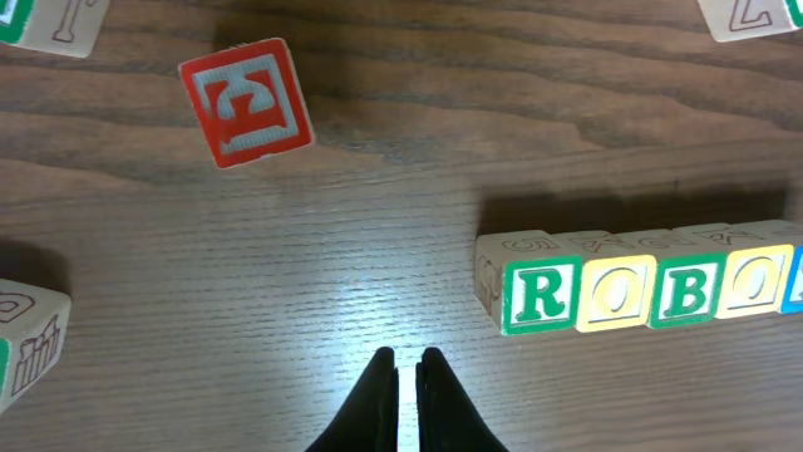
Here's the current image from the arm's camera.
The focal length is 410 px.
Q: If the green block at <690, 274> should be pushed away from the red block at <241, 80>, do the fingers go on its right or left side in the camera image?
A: left
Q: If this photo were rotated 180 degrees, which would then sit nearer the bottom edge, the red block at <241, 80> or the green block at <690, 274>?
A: the red block
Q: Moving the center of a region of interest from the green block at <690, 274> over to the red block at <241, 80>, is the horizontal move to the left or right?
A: left
